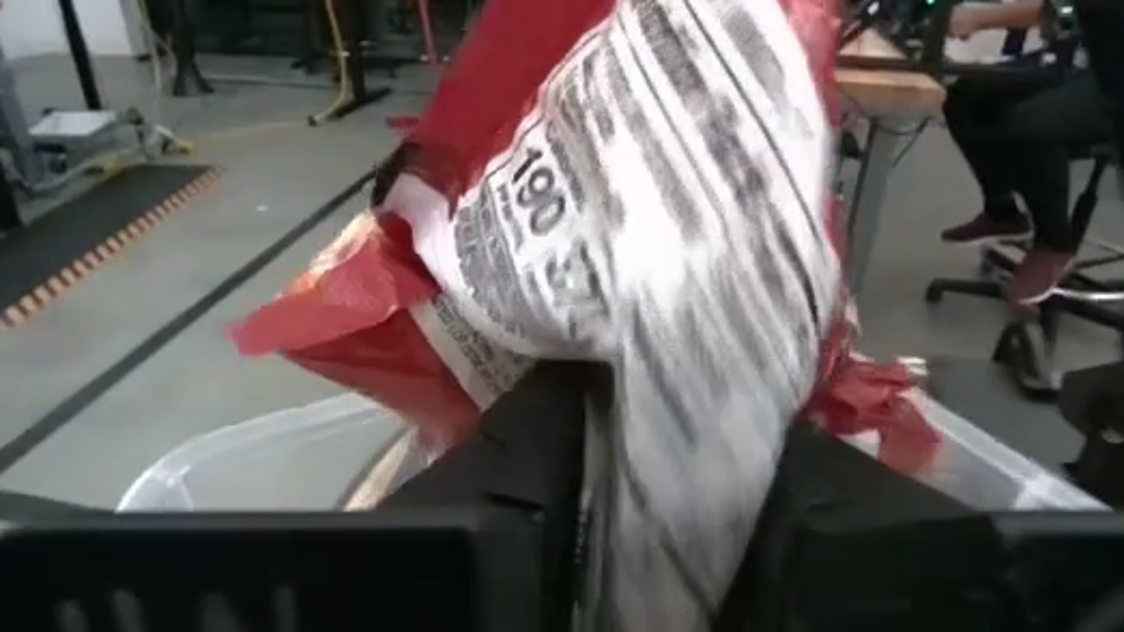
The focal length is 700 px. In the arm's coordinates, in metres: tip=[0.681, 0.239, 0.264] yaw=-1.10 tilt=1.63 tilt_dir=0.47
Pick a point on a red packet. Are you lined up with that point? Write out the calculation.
Red packet: pixel (656, 226)
Where the gripper would land, going straight down: (619, 371)
Gap right in the image ≈ 0.002 m
Gap up in the image ≈ -0.021 m (measured in the arm's xy plane; from this camera angle, the point appears above the landing spot)
Image right, in the arm's axes = (cos(yaw), sin(yaw)) = (cos(-1.10), sin(-1.10)) = (0.454, -0.891)
Image up, in the arm's axes = (-sin(yaw), cos(yaw)) = (0.891, 0.454)
Move = gap right × image right + gap up × image up = 0.002 × (0.454, -0.891) + (-0.021) × (0.891, 0.454) = (-0.018, -0.011) m
Goal = tip + move = (0.681, 0.239) + (-0.018, -0.011) = (0.663, 0.228) m
Length of the move = √((-0.018)² + (-0.011)²) = 0.021 m
Lined up (within 0.02 m)? 0.021 ≥ 0.02, so no
